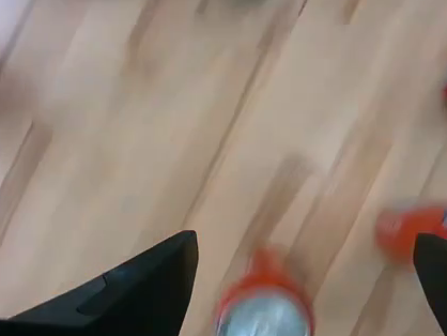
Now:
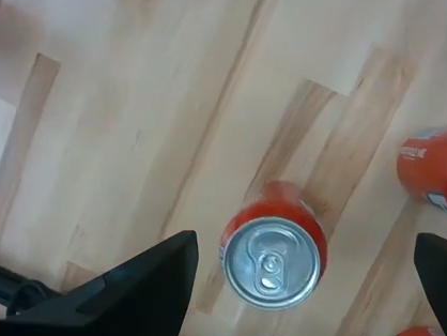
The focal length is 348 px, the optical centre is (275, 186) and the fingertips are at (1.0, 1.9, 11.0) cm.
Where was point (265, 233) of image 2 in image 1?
[257, 307]
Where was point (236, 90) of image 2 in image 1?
[228, 158]
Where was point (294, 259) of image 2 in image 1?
[285, 332]
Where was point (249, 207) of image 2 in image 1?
[241, 278]
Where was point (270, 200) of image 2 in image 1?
[260, 272]
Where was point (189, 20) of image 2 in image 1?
[187, 92]
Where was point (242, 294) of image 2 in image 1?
out of view
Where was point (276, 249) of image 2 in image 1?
[268, 322]
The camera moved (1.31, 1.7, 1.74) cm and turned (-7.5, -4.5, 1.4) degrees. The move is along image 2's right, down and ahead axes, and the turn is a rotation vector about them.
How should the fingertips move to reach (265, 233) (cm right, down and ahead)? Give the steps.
In image 1: (257, 307)
Lens distortion: small
Without the rotation = (257, 307) rotated by (7.5, 4.5, -1.4) degrees = (287, 258)
Disparity in y = 258 - 233 = 25 px
Pixels from centre = 258 - 186 = 72 px
Depth = (focal length · move down - pixels from centre · move ahead) / disparity = (348 · 1.7 - 72 · 1.74) / 25 = (591.6 - 125.28) / 25 = 466.32 / 25 = 18.7 cm
Right of the camera = (x - centre x) · depth / focal length = (265 - 275) · 18.7 / 348 = -0.5 cm
Down from the camera = (y - centre y) · depth / focal length = (233 - 186) · 18.7 / 348 = 2.5 cm
From the fingertips = (right, down, depth) - fingertips = (-0.5, 2.5, 18.7) - (1.0, 1.9, 11.0) = (-1.5, 0.6, 7.7) cm
Between the fingers? no
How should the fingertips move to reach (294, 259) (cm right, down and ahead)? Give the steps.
In image 1: (285, 332)
Lens distortion: small
Without the rotation = (285, 332) rotated by (7.5, 4.5, -1.4) degrees = (314, 281)
Disparity in y = 281 - 259 = 22 px
Pixels from centre = 281 - 186 = 95 px
Depth = (focal length · move down - pixels from centre · move ahead) / disparity = (348 · 1.7 - 95 · 1.74) / 22 = (591.6 - 165.3) / 22 = 426.3 / 22 = 19.4 cm
Right of the camera = (x - centre x) · depth / focal length = (294 - 275) · 19.4 / 348 = 1.1 cm
Down from the camera = (y - centre y) · depth / focal length = (259 - 186) · 19.4 / 348 = 4.1 cm
From the fingertips = (right, down, depth) - fingertips = (1.1, 4.1, 19.4) - (1.0, 1.9, 11.0) = (0.1, 2.2, 8.4) cm
Between the fingers? no
